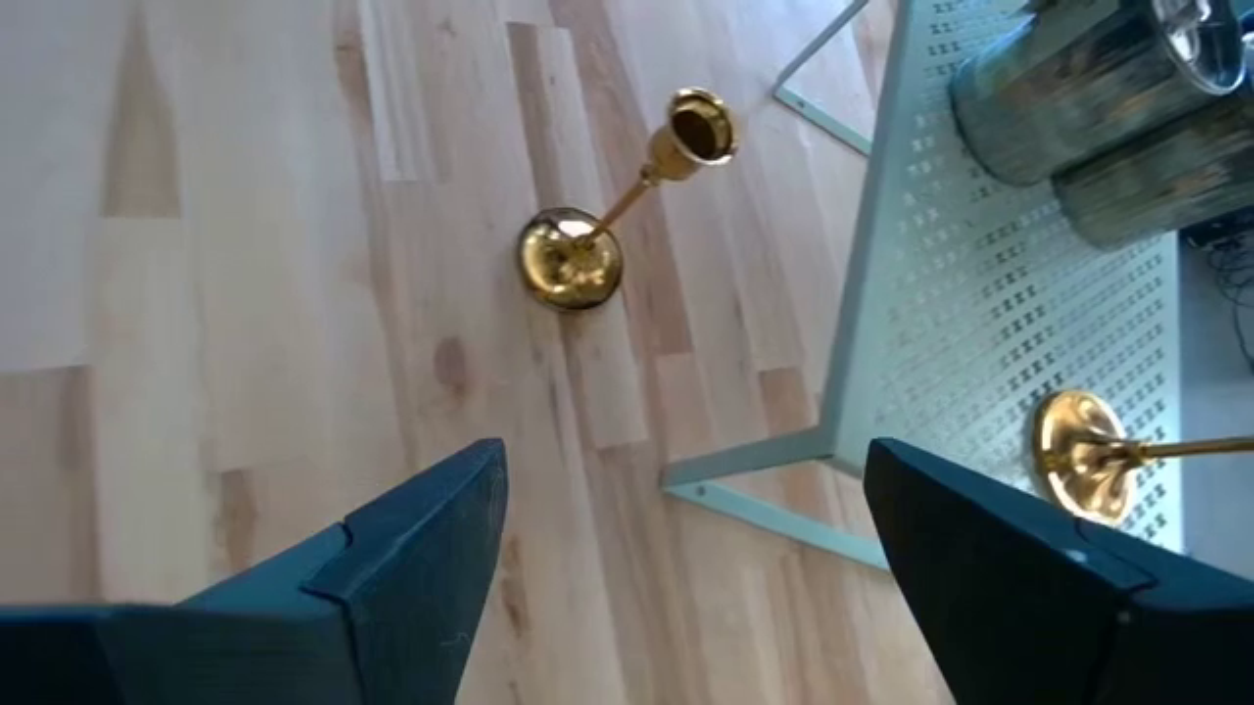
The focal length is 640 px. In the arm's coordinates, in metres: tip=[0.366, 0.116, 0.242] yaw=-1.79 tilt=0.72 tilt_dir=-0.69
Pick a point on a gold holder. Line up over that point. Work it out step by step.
Gold holder: at (569, 243)
Going straight down, the gripper lands at: (482, 507)
Offset right in the image ≈ 0.037 m
Offset up in the image ≈ 0.151 m
Image right, in the arm's axes = (cos(yaw), sin(yaw)) = (cos(-1.79), sin(-1.79)) = (-0.217, -0.976)
Image up, in the arm's axes = (-sin(yaw), cos(yaw)) = (0.976, -0.217)
Move = offset right × image right + offset up × image up = 0.037 × (-0.217, -0.976) + 0.151 × (0.976, -0.217) = (0.139, -0.069) m
Goal = tip + move = (0.366, 0.116) + (0.139, -0.069) = (0.505, 0.047) m
Distance to move = √(0.139² + (-0.069)²) = 0.155 m
Lined up to begin with (within 0.02 m)? 0.155 ≥ 0.02, so no
